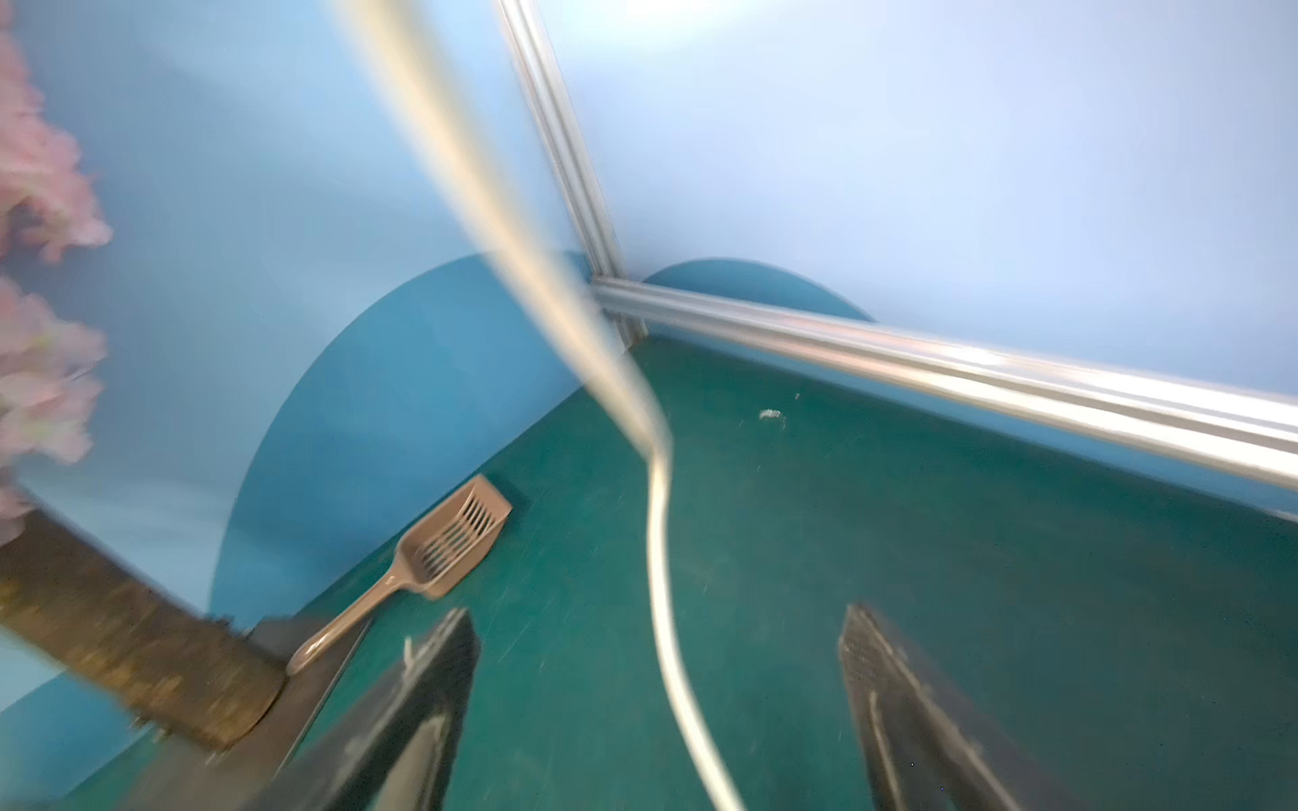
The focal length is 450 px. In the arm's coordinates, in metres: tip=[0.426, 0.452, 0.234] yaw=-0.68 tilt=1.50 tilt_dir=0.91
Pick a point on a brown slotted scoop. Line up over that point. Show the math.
Brown slotted scoop: at (448, 542)
Where the gripper would land: below the image
Error right in the image ≈ -0.270 m
Error up in the image ≈ 0.254 m
Image right, in the arm's axes = (cos(yaw), sin(yaw)) = (cos(-0.68), sin(-0.68)) = (0.778, -0.629)
Image up, in the arm's axes = (-sin(yaw), cos(yaw)) = (0.629, 0.778)
Move = error right * image right + error up * image up = -0.270 * (0.778, -0.629) + 0.254 * (0.629, 0.778) = (-0.050, 0.367) m
New position = tip + move = (0.426, 0.452) + (-0.050, 0.367) = (0.376, 0.819) m
Distance to move = sqrt((-0.050)^2 + 0.367^2) = 0.370 m
Lined up already (within 0.02 m)? 0.370 >= 0.02, so no
